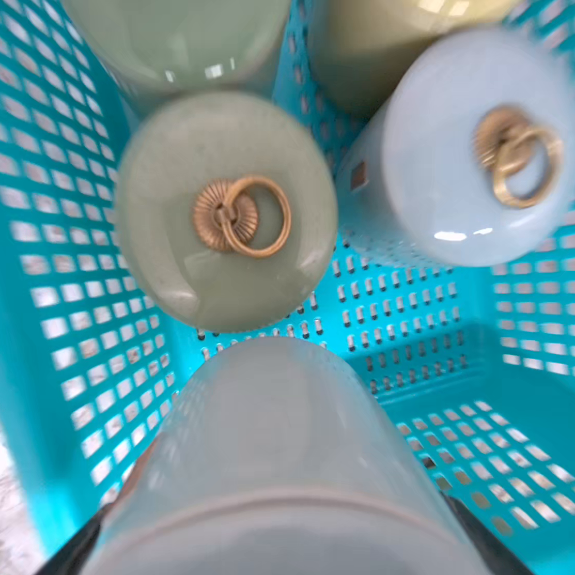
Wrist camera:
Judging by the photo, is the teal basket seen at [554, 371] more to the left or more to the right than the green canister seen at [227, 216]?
Right

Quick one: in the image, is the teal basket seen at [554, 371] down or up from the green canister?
Down

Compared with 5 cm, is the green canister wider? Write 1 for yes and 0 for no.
1

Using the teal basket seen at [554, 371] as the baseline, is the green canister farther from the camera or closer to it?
Closer

